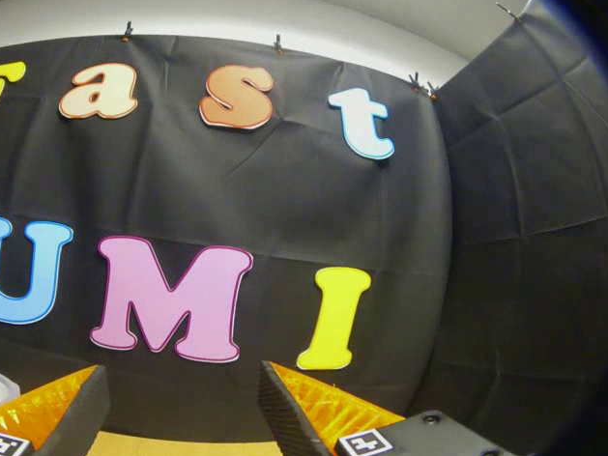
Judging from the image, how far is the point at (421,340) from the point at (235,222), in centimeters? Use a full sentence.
The estimated distance from the point at (235,222) to the point at (421,340) is 67.3 cm.
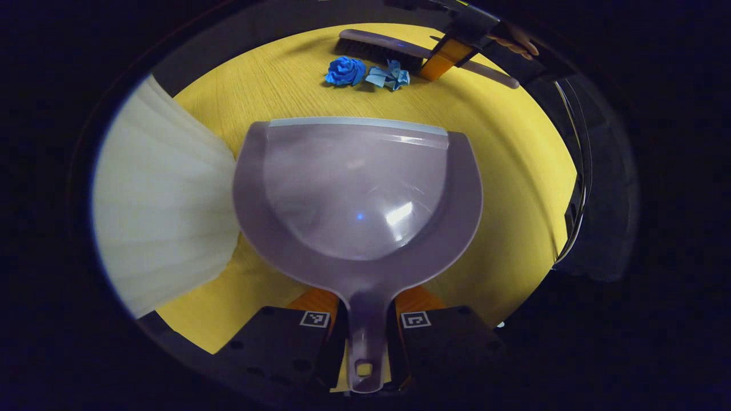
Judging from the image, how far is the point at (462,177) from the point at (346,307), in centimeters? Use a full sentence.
The estimated distance from the point at (346,307) to the point at (462,177) is 15.7 cm.
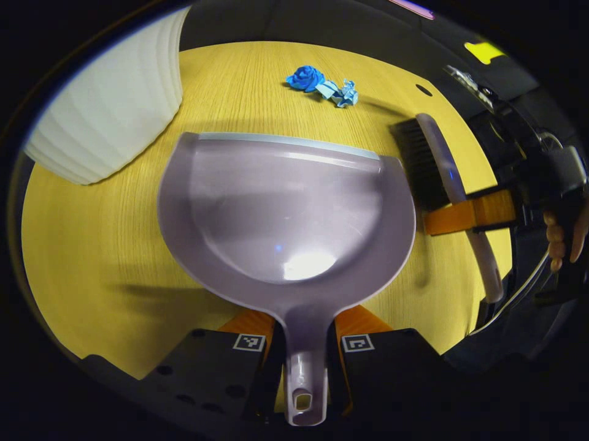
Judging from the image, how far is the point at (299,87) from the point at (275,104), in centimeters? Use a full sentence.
The estimated distance from the point at (275,104) to the point at (299,87) is 4.9 cm.
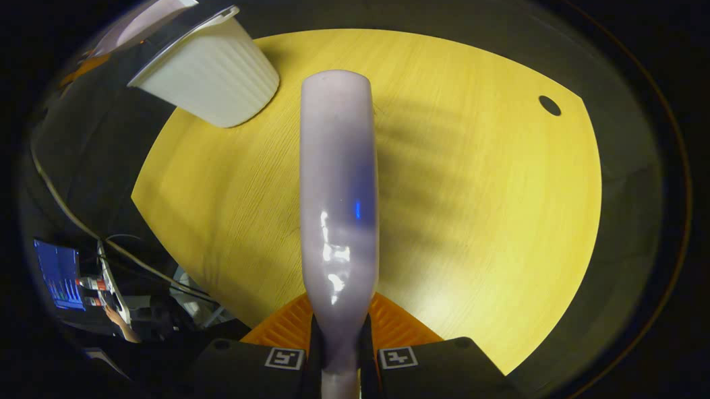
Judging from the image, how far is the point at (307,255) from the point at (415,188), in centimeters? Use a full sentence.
The estimated distance from the point at (415,188) to the point at (307,255) is 20.8 cm.
